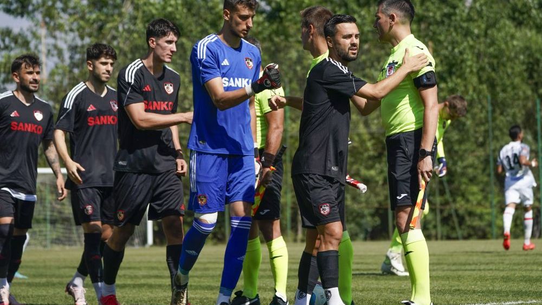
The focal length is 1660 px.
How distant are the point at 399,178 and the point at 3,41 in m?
53.5

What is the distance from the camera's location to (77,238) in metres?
46.3

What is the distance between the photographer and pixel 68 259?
34.4 meters

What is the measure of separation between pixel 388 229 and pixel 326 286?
3443 cm

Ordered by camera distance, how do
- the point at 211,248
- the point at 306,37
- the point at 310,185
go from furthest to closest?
the point at 211,248 > the point at 306,37 > the point at 310,185

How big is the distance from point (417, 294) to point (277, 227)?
3.23 meters

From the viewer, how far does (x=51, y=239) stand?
4559 centimetres

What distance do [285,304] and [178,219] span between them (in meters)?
1.31

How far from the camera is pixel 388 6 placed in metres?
13.0

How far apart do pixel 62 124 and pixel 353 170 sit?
1217 inches

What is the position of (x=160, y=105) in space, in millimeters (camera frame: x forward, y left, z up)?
(14742, 987, 415)

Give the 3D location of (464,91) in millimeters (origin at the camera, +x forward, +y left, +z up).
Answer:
(52562, -6153, 1945)

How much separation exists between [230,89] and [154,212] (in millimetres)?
2147

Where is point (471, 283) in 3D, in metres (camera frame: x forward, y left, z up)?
(17.83, -2.16, -1.41)

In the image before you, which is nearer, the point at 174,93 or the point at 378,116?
the point at 174,93

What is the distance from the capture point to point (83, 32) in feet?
191

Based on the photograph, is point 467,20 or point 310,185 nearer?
point 310,185

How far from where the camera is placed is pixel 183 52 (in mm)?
47687

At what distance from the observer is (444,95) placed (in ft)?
167

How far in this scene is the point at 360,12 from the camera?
195 ft

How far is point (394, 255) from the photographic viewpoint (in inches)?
833

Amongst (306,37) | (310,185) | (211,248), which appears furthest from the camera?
(211,248)

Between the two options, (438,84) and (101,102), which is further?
(438,84)
